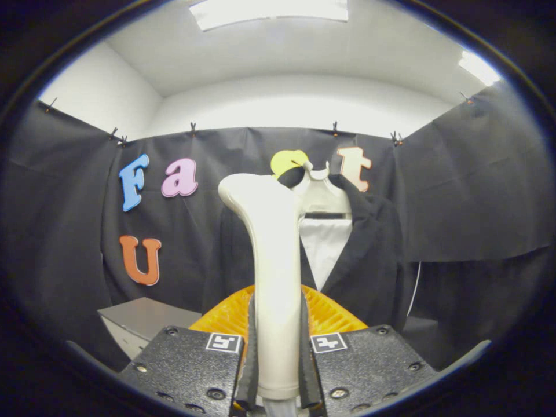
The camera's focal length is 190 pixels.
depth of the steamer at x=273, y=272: 115mm
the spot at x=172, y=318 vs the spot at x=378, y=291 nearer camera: the spot at x=378, y=291
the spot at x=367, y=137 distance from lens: 936mm
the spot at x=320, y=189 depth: 394mm
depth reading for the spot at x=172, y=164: 851mm
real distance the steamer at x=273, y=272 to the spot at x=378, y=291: 304mm
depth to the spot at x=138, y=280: 743mm
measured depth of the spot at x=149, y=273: 757mm
